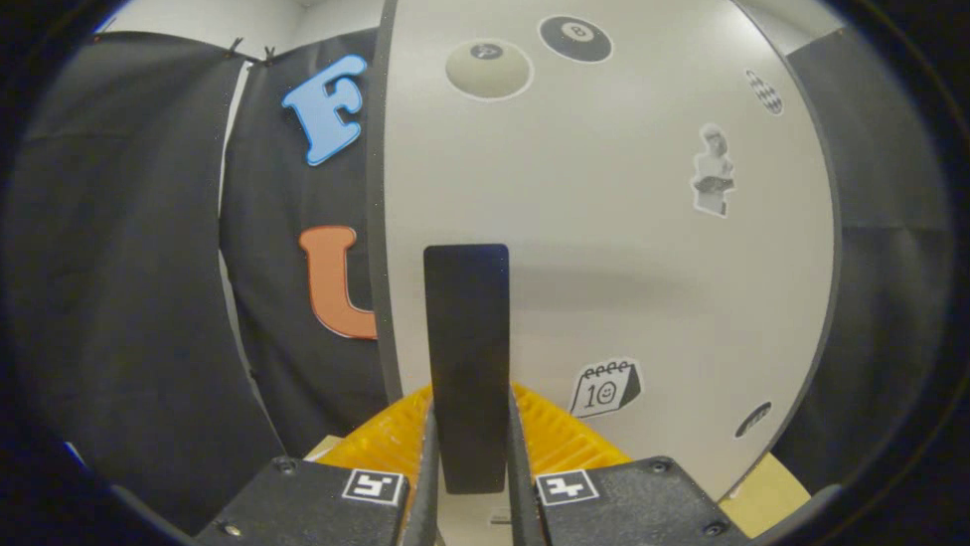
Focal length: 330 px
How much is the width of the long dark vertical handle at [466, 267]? 3.3 cm.
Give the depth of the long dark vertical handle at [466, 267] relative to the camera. 13.0 cm.
